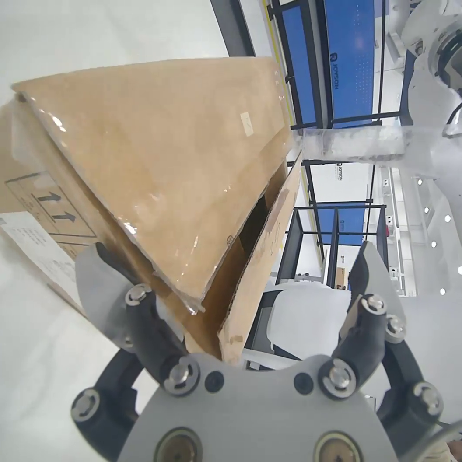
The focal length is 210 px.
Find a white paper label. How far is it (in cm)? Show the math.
Pixel: (245, 117)
Edge pixels: (243, 113), (250, 135)
Apparent size = √((250 - 243)² + (135 - 113)²) = 23 px
Real size ≈ 1.9 cm
Distance = focal length · real size / apparent size = 210 · 1.9 / 23 = 17.3 cm
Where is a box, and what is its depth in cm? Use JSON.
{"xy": [163, 162], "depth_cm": 10.6}
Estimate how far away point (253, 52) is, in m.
0.94
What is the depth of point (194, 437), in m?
0.04
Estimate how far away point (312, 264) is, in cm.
374.6
